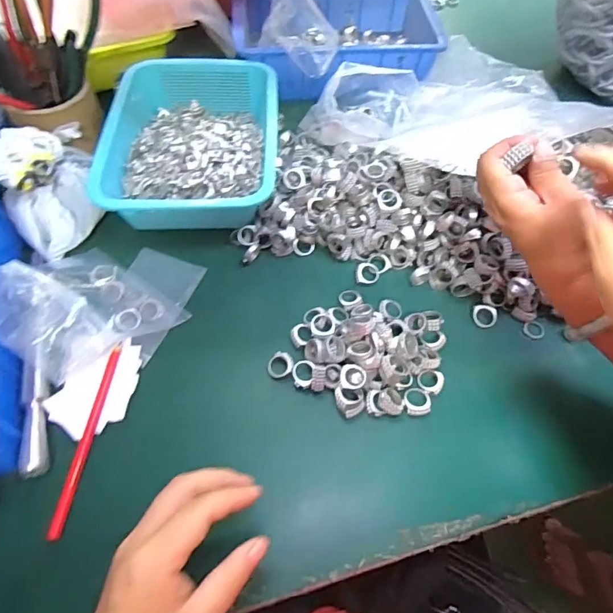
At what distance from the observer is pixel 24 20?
485 mm

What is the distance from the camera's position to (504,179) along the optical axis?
1.057 ft

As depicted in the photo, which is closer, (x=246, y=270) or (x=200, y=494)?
(x=200, y=494)

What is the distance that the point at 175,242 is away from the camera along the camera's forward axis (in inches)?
19.96

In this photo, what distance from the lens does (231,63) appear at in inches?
22.84

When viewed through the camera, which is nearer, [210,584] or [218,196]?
[210,584]

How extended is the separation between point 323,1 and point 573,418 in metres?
0.68

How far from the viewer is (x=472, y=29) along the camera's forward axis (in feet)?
3.18

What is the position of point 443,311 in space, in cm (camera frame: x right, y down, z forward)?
(14.4, 0.4, 46.9)

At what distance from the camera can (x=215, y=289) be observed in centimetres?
48.4

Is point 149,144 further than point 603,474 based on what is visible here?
Yes

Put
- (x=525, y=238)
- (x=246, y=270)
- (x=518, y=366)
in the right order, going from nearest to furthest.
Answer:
(x=525, y=238) → (x=518, y=366) → (x=246, y=270)

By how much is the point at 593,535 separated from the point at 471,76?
0.87m

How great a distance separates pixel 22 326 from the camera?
0.41m

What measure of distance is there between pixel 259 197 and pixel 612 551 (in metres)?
0.92

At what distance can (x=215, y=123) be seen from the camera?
518 mm

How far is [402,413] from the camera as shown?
0.41m

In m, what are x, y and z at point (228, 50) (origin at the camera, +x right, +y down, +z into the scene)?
(-0.110, -0.364, 0.611)

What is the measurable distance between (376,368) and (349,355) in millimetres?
27

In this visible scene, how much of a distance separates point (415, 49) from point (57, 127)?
0.47m

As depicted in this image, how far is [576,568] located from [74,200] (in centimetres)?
105.6

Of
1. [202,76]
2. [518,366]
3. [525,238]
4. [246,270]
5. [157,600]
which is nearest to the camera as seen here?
[157,600]

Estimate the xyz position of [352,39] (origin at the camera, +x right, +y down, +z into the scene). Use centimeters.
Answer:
(7.5, -44.1, 70.4)
